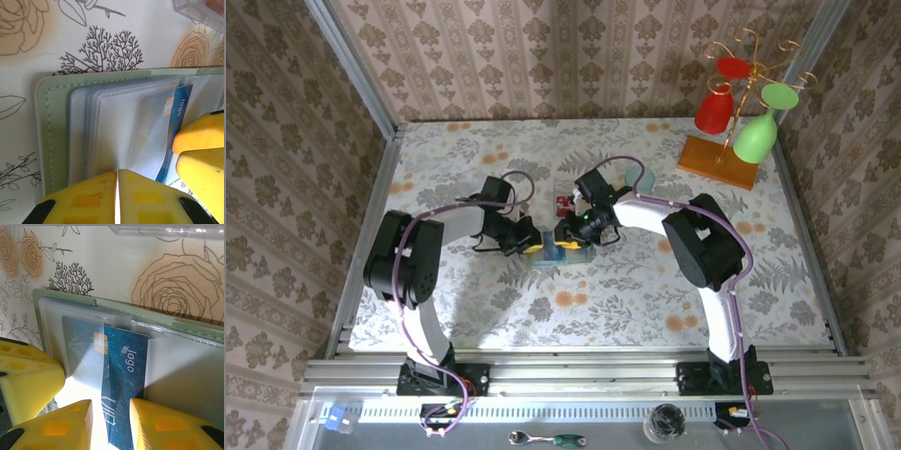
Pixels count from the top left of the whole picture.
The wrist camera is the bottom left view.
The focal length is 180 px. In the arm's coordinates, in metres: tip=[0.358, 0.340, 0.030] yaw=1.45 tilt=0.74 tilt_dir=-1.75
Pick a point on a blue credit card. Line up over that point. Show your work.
Blue credit card: pixel (127, 366)
Spot straight below the gripper: (122, 398)
Gap right in the picture ≈ 0.002 m
Gap up in the picture ≈ 0.021 m
Picture right, in the arm's axes = (cos(yaw), sin(yaw)) = (cos(1.45), sin(1.45)) = (0.121, 0.993)
Picture up, in the arm's axes = (-sin(yaw), cos(yaw)) = (-0.993, 0.121)
Move = gap right * picture right + gap up * picture up = 0.002 * (0.121, 0.993) + 0.021 * (-0.993, 0.121) = (-0.021, 0.005) m
Goal = tip + move = (0.358, 0.340) + (-0.021, 0.005) = (0.337, 0.345) m
Length of the move = sqrt((-0.021)^2 + 0.005^2) = 0.022 m
Lined up already (within 0.02 m)? 0.022 >= 0.02, so no
